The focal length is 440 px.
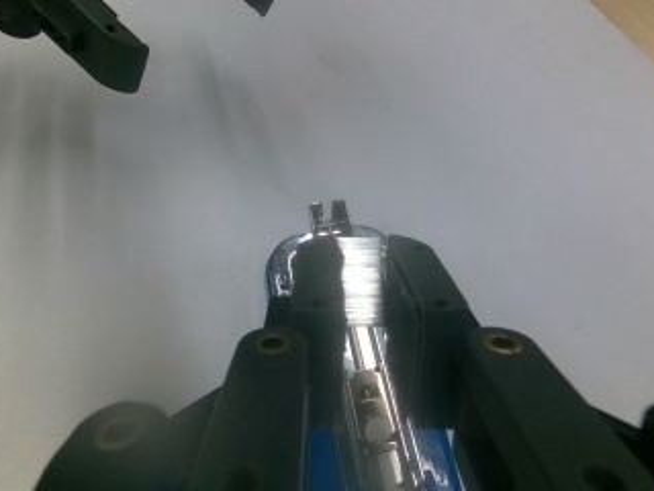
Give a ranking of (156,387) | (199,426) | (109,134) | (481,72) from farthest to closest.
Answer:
(481,72), (109,134), (156,387), (199,426)

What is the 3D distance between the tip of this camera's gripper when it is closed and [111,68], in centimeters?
10.1

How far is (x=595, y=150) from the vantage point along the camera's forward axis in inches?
9.41

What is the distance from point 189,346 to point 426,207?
12.8cm

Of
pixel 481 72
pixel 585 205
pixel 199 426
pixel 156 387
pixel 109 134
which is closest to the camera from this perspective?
pixel 199 426

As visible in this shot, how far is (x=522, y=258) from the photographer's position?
0.662ft

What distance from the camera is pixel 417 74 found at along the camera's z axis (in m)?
0.281

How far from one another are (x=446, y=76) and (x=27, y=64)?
0.931 feet

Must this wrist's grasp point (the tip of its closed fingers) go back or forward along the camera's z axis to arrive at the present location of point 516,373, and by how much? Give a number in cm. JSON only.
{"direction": "back", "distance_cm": 5.1}

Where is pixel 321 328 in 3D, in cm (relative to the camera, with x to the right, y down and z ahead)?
(-0.1, 1.4, 7.7)

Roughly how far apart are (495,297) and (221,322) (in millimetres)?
118

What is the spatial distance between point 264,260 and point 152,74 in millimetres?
170

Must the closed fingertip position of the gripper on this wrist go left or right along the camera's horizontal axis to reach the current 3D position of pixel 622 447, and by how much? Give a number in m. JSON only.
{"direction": "right", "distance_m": 0.026}

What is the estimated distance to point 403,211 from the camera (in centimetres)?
21.9

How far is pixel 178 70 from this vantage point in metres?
0.291

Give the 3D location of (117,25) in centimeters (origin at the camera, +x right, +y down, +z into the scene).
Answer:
(-6.5, -6.8, 13.6)

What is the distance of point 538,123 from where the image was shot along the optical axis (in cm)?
25.2

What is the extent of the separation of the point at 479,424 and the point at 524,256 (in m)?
0.156

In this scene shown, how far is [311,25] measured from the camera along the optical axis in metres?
0.317

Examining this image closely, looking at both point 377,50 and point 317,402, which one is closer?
point 317,402

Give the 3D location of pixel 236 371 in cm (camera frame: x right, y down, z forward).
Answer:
(-1.3, 1.8, 6.4)

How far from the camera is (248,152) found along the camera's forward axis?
246 mm

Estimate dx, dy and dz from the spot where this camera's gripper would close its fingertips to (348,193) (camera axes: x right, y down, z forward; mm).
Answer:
(4, -35, 114)

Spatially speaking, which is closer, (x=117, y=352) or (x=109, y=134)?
(x=117, y=352)

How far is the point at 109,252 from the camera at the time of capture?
21.0 cm

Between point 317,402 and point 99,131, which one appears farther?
point 99,131

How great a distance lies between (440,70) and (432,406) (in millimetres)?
254
